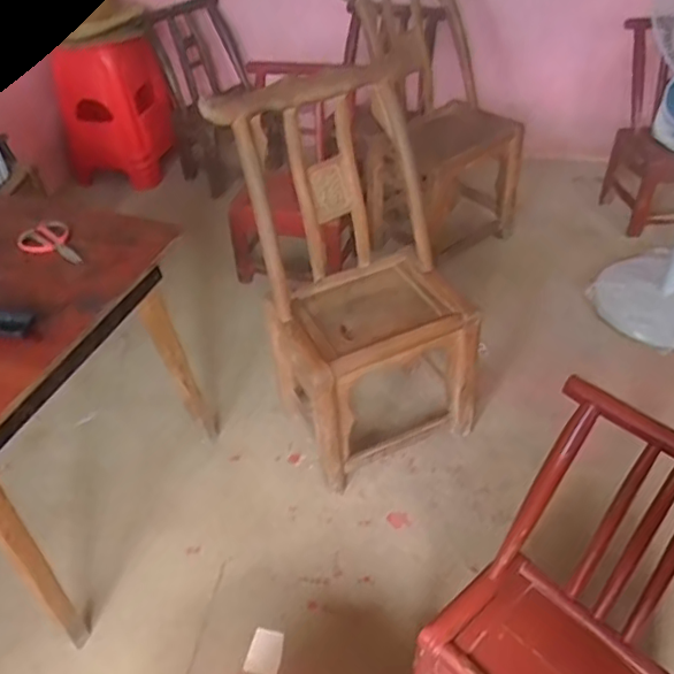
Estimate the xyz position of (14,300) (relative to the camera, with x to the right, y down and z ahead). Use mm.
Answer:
(-598, -67, 1220)

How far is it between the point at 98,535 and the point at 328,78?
1.19m

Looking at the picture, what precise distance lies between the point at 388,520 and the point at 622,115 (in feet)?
4.99

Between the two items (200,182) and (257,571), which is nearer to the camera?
(257,571)

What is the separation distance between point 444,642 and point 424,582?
0.43 m

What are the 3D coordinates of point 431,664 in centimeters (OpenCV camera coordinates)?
(15.7, 54.1, 108.9)

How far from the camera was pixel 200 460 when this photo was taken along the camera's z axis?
1711 millimetres

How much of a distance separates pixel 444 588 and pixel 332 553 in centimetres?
26.5

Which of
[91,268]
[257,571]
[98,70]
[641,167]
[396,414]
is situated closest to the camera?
[91,268]

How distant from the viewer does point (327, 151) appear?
2.00 m

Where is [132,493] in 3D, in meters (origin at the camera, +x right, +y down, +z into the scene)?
(-0.515, 0.396, 1.662)

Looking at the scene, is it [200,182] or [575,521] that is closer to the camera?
[575,521]

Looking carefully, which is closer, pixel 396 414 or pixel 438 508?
pixel 438 508

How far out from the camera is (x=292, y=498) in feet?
5.40

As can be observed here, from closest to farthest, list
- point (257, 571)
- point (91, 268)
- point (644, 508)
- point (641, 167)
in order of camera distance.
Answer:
point (644, 508)
point (91, 268)
point (257, 571)
point (641, 167)

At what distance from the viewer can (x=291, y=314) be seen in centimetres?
148.1

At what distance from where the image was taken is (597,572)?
1.16 meters

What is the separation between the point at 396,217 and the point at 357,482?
3.120 feet

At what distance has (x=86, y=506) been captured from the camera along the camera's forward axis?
1.64 m

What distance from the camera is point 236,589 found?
1459 mm

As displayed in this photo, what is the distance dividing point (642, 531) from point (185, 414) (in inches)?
46.47

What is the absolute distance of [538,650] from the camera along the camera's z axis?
42.21 inches

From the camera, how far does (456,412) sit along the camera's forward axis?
1672mm
